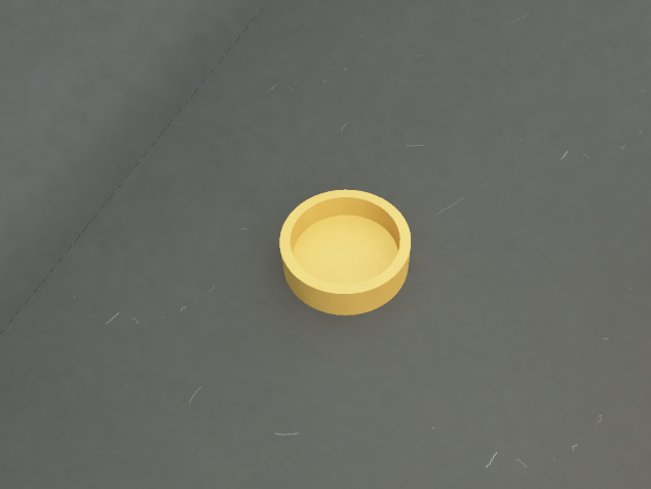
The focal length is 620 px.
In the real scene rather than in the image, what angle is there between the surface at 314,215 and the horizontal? 90°.
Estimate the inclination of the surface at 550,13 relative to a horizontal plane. 0°.
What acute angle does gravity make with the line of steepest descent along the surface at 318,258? 90°.
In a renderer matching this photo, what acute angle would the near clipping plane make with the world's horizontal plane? 37°.
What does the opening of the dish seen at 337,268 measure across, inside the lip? 5 cm.
